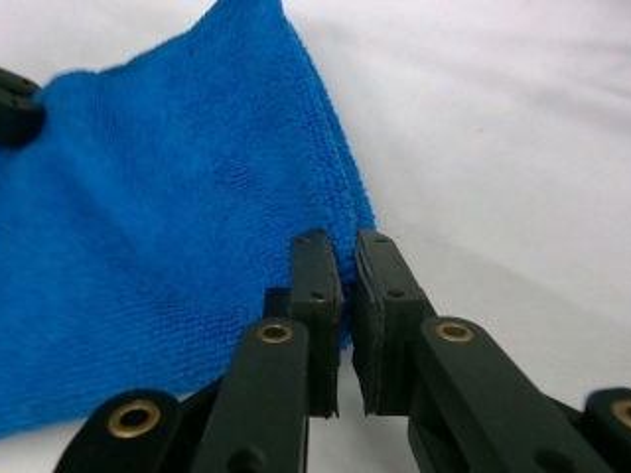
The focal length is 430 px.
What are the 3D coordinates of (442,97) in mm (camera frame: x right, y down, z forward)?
(48, -53, 165)

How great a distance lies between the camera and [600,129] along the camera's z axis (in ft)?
0.474

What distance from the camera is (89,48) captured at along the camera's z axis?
0.234 meters

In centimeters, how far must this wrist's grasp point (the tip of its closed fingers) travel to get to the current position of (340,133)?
5.9

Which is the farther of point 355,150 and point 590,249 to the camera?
point 355,150

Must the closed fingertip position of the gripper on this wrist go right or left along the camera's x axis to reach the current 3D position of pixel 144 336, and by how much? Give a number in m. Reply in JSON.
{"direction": "left", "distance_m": 0.053}

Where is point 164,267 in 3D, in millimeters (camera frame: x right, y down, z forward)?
(-49, 10, 138)

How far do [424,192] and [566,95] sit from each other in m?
0.064

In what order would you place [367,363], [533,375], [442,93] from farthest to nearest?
1. [442,93]
2. [533,375]
3. [367,363]

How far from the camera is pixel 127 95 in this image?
18.6 centimetres

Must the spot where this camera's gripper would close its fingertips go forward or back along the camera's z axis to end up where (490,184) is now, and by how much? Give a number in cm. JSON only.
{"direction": "forward", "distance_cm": 3.0}

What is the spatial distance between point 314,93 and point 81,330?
0.356 feet

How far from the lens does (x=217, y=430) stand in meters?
0.050

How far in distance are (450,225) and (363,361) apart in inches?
2.72

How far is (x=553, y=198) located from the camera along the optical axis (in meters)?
0.136

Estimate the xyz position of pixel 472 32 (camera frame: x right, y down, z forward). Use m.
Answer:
(0.065, -0.085, 0.179)

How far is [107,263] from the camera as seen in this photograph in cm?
14.7

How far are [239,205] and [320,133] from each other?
0.035 meters

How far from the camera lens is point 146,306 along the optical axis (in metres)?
0.127

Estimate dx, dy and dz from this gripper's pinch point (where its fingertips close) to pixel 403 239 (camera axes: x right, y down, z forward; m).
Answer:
(0.023, -0.005, 0.026)

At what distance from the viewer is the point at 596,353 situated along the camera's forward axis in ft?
0.368

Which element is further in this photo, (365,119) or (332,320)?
(365,119)

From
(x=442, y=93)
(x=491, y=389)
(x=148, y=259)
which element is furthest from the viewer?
(x=442, y=93)

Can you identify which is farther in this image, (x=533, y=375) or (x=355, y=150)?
(x=355, y=150)

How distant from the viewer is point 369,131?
164 mm

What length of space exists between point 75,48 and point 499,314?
256 millimetres

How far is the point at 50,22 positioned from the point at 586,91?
0.958 feet
